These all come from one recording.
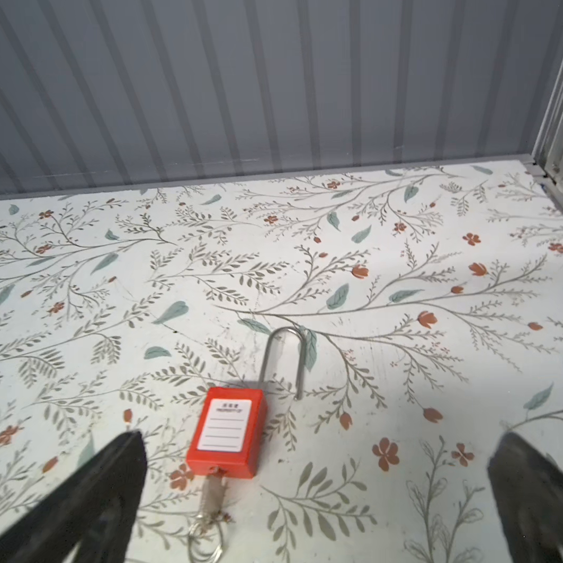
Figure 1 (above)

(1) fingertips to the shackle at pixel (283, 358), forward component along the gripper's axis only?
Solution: 14.9 centimeters in the pointing direction.
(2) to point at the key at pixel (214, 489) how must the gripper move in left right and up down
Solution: Roughly 6.0 centimeters left and 12.5 centimeters down.
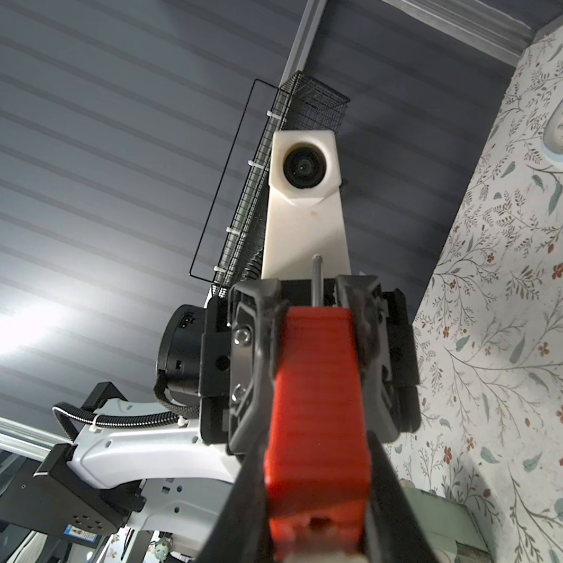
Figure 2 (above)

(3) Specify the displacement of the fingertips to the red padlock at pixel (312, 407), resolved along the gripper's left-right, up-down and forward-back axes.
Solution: I'd say 0.1 centimeters left, 2.7 centimeters up and 1.0 centimeters back.
